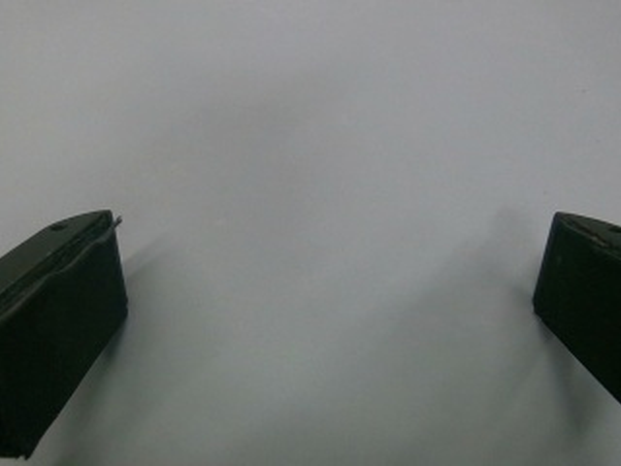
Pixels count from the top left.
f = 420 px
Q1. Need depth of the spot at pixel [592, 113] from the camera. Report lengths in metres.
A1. About 0.118 metres from the camera.

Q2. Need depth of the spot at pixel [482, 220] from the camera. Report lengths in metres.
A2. About 0.104 metres from the camera.

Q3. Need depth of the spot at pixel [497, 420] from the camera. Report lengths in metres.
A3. About 0.087 metres from the camera.

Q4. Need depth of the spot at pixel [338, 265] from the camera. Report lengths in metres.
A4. About 0.100 metres from the camera.

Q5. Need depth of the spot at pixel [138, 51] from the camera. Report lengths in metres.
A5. About 0.122 metres from the camera.

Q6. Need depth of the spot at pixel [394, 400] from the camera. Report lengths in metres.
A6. About 0.088 metres from the camera.

